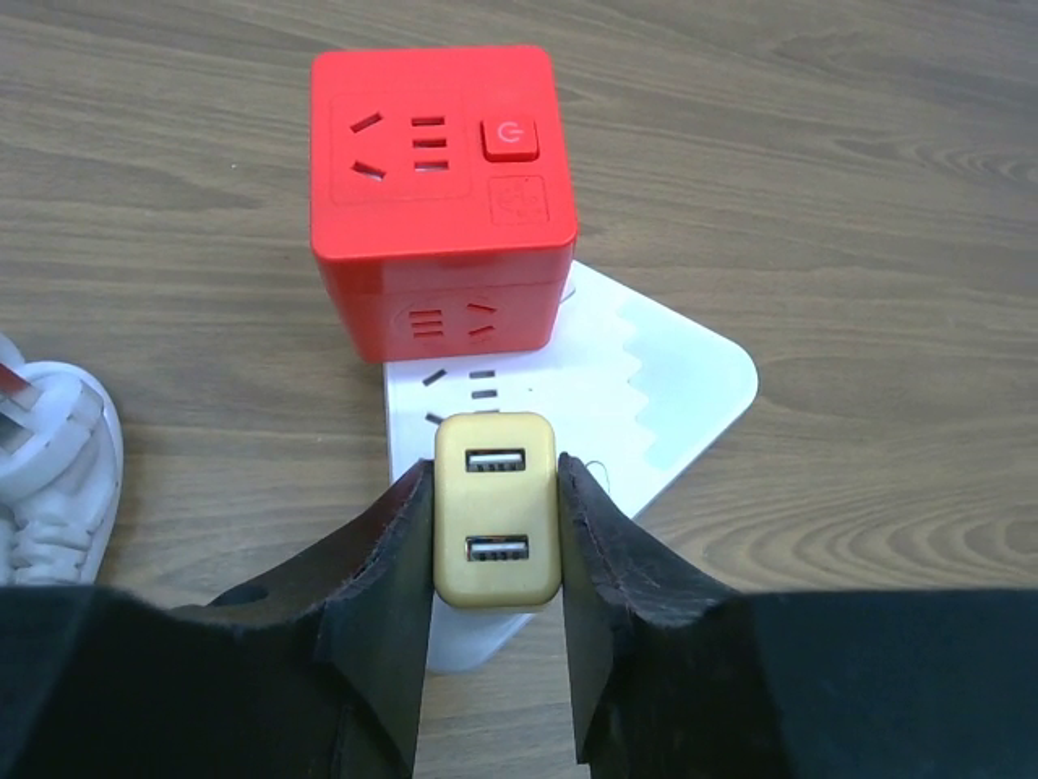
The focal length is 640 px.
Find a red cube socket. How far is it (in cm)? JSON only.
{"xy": [445, 210], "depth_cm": 14.1}
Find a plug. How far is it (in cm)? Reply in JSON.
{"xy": [495, 515], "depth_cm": 13.3}
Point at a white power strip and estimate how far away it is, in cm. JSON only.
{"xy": [636, 385], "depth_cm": 19.9}
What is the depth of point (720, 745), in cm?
4.5
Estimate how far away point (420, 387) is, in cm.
18.6
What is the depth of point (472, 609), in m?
0.13
